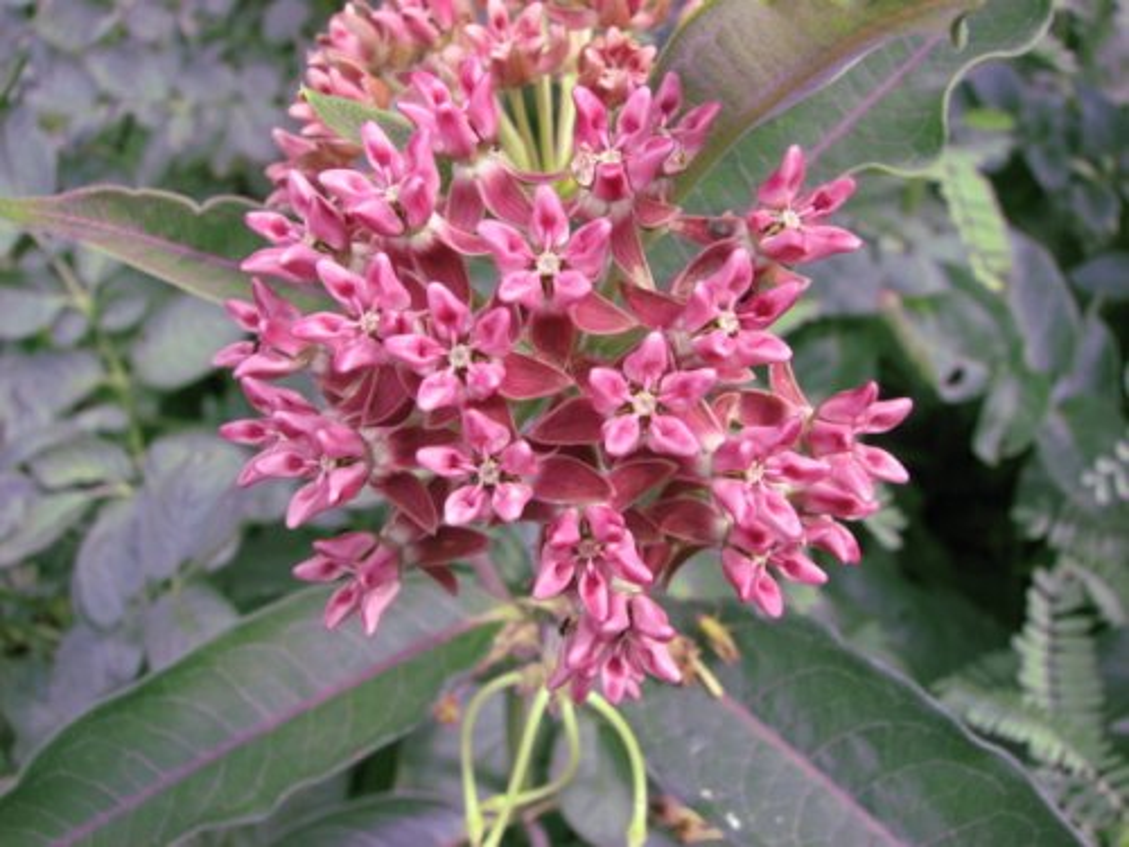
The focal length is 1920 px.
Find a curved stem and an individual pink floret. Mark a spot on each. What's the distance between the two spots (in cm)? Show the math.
Curved stem: at (563, 773), depth ≈ 24.4 cm
Individual pink floret: at (547, 256), depth ≈ 19.4 cm
Gap in the image plane ≈ 6.1 cm
Depth gap = 24.4 − 19.4 = 5.0 cm
Distance = √(gap in the image plane² + depth gap²) = √(6.1² + 5.0²) = 7.9 cm
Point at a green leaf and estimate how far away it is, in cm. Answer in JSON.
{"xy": [976, 217], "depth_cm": 27.6}
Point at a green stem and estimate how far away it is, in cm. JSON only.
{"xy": [104, 351], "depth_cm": 26.9}
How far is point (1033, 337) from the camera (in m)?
0.289
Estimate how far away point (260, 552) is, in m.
0.273
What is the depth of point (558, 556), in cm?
19.4
